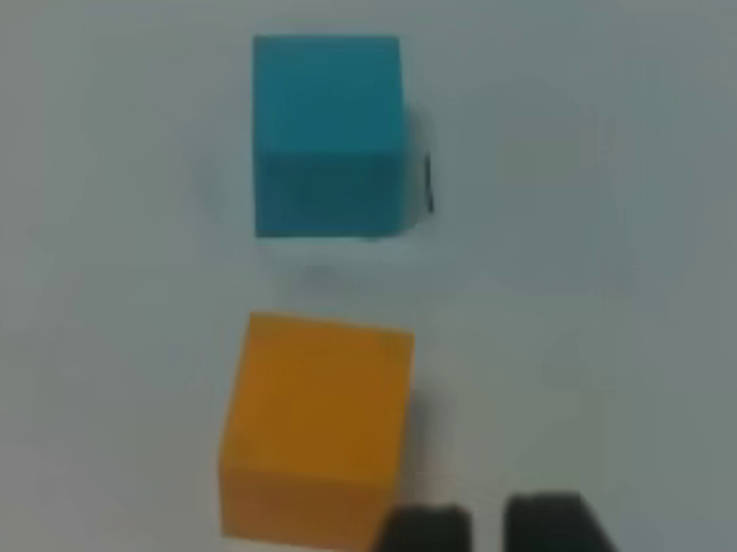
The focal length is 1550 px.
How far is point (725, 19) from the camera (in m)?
0.495
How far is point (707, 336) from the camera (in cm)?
42.3
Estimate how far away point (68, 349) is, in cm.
40.8
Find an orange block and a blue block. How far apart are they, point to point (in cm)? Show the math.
Orange block: pixel (315, 429), depth ≈ 35.5 cm
Blue block: pixel (331, 135), depth ≈ 40.7 cm
Offset across the image ≈ 6.9 cm
Depth offset = 40.7 - 35.5 = 5.2 cm
Straight-line distance = √(offset across the image² + depth offset²) = √(6.9² + 5.2²) = 8.6 cm
